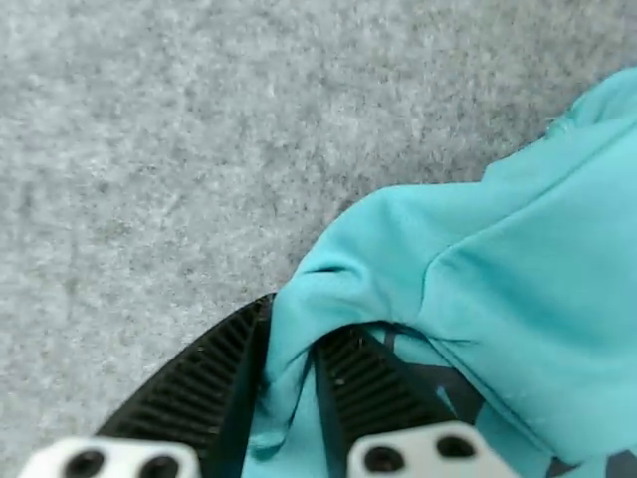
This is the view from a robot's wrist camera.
The surface at column 87, row 187 sits 13.6 cm from the camera.
The camera is separated from the surface at column 450, row 220 by 12.5 cm.
The depth at the surface at column 244, row 59 is 13.3 cm.
